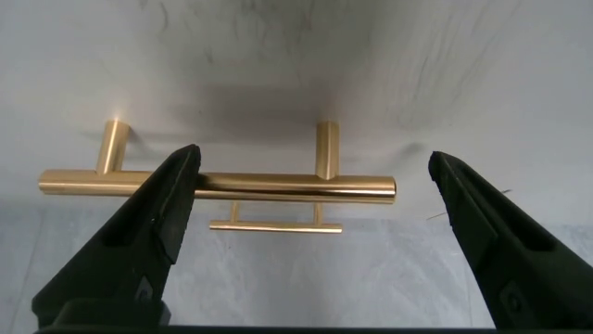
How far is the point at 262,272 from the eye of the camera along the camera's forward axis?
1.823ft

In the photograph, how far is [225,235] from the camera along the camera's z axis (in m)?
0.56

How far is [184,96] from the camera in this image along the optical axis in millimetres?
127

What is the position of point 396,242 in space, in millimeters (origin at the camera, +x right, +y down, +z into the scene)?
(180, 138, 543)

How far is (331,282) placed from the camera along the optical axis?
1.743ft

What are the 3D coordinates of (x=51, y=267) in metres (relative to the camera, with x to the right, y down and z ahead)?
(-0.482, 0.201, 0.593)

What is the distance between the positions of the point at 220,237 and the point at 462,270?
0.44 meters

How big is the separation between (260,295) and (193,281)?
13.1 cm

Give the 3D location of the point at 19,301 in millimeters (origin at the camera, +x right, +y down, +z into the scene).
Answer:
(-531, 262, 581)

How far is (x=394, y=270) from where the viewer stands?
530 millimetres

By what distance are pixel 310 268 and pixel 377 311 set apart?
0.430 ft

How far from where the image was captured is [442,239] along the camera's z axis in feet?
1.78

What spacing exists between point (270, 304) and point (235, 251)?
0.371 feet

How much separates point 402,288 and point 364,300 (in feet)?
0.23

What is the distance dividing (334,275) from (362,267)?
52 mm

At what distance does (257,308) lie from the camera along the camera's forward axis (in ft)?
1.78

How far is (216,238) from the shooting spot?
578mm

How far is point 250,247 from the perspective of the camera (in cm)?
56.9
